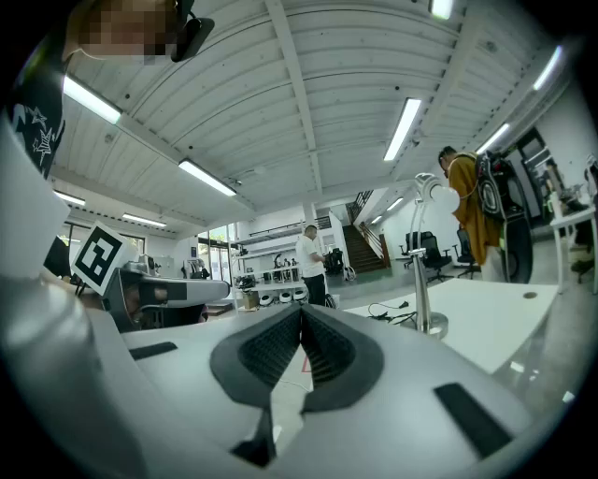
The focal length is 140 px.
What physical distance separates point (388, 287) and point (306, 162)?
3292mm

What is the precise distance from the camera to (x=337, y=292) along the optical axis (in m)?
3.53

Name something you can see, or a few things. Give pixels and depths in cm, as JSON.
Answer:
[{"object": "lamp", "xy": [420, 254], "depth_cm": 31.0}]

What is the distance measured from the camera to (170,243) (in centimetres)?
373.3

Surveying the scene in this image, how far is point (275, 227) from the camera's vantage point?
435.3cm

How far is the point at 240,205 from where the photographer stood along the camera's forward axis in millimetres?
3218

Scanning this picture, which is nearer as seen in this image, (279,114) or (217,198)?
(279,114)

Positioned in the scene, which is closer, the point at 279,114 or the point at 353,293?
the point at 279,114

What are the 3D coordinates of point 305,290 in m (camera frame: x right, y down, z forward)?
(0.067, 1.163, 2.896)

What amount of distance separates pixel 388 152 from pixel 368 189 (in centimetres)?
154.5

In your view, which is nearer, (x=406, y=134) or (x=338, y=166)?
(x=406, y=134)

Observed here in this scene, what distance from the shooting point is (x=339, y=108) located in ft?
4.58

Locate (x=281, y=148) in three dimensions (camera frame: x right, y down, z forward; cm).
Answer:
(-31.6, -137.2, 198.4)

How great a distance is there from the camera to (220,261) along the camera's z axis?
4347 millimetres

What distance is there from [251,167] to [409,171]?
3717 millimetres

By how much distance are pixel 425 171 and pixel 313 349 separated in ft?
15.67

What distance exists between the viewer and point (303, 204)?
11.577 feet

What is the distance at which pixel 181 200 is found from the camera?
100.77 inches
